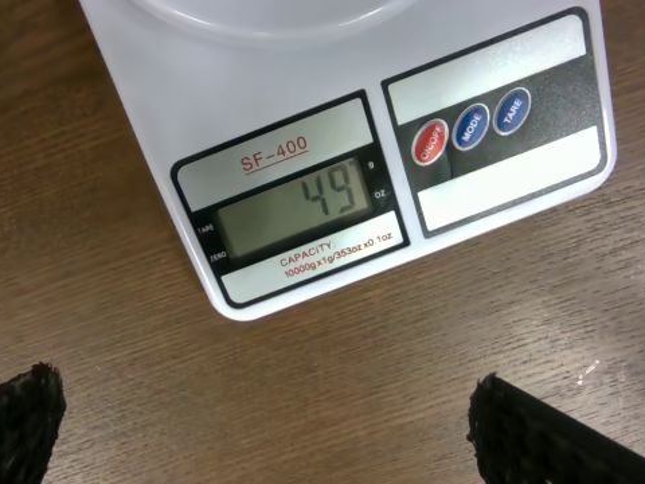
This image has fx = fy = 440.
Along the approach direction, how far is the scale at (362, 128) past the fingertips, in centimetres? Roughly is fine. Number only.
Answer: 8
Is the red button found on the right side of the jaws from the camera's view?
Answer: Yes
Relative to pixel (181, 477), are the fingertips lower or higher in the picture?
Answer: Higher
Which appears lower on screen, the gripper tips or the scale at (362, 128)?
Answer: The gripper tips
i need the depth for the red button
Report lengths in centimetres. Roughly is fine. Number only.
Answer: 15
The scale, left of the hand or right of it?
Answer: right
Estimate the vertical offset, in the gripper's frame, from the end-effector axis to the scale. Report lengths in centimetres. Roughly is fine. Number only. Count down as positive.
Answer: -4
